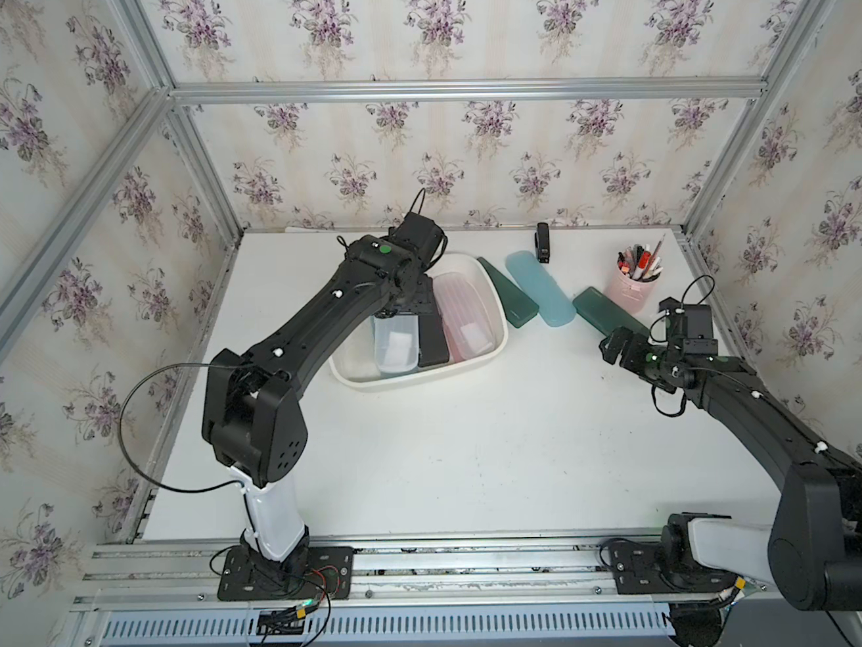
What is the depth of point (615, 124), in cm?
106.7
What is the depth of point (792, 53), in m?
0.903
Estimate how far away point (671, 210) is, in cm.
125.0
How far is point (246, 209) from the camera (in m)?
1.215
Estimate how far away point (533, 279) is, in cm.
113.2
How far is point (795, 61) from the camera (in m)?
0.913
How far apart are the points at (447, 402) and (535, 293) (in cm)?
32.7
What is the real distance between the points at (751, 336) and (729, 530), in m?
0.616
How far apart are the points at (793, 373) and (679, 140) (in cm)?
54.3
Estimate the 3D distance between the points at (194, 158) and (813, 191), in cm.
124.0
